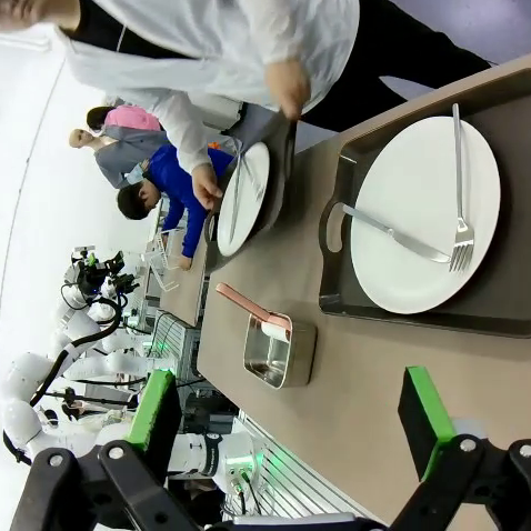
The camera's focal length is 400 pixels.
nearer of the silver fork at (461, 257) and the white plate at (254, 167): the silver fork
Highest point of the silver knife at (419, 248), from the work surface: 3.5 cm
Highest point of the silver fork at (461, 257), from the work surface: 2.0 cm
